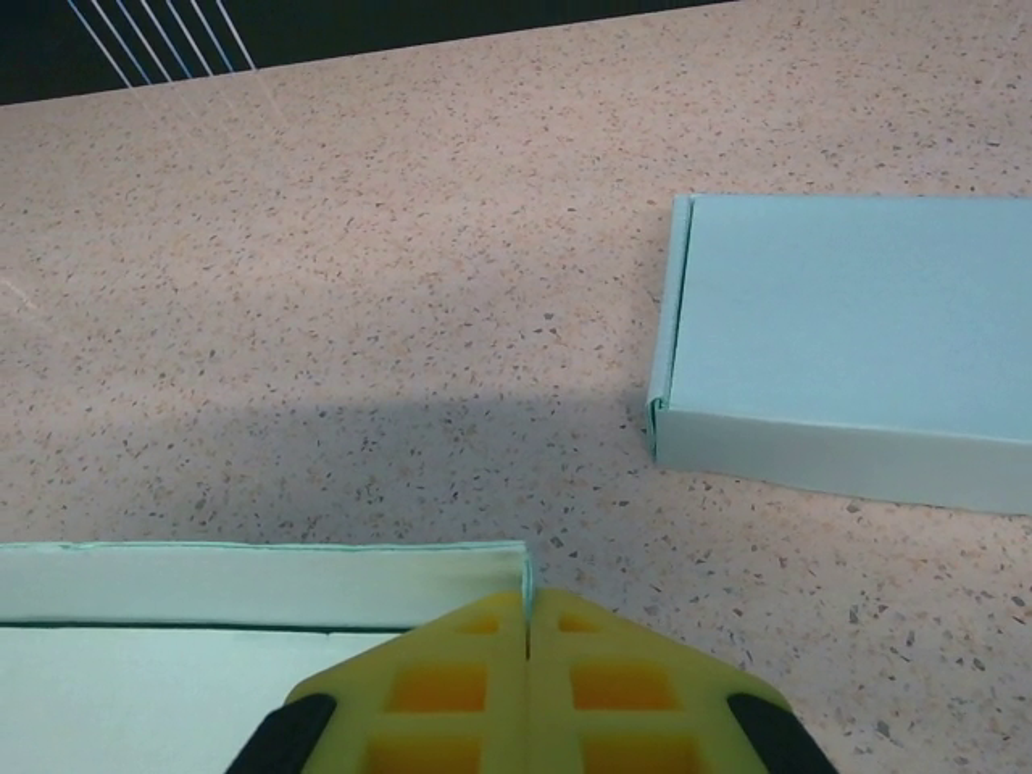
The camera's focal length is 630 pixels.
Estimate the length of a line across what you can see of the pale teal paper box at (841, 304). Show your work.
Physical size ≈ 11.0 cm
Edge pixels: (839, 492), (843, 197)
Size in the image = √((843 − 839)² + (492 − 197)²) = 295 px
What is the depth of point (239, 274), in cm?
34.4
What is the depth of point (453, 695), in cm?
7.2
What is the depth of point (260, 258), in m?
0.348
